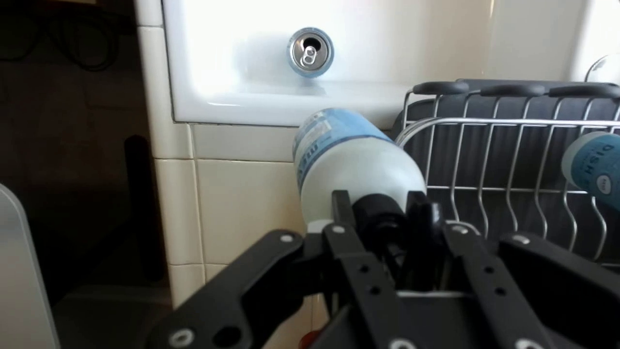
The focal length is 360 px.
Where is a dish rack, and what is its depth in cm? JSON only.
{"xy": [521, 198], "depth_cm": 39.9}
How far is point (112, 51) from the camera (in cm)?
127.0
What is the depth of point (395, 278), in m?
0.133
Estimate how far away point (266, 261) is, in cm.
10.7
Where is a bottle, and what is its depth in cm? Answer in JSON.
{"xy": [347, 158], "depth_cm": 18.4}
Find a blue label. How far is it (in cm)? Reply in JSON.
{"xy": [336, 125], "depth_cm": 21.8}
